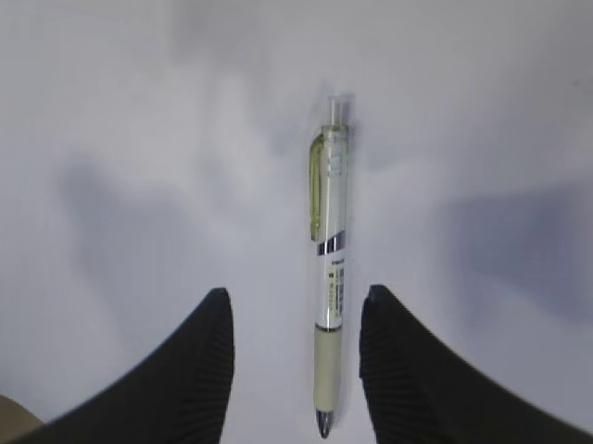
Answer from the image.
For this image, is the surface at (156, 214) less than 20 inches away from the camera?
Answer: Yes.
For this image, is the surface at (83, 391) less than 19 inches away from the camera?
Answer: Yes.
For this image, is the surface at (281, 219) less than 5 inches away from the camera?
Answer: No.
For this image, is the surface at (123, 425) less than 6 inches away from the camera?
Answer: Yes.
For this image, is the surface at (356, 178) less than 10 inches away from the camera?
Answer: Yes.
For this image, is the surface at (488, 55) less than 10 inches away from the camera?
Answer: Yes.
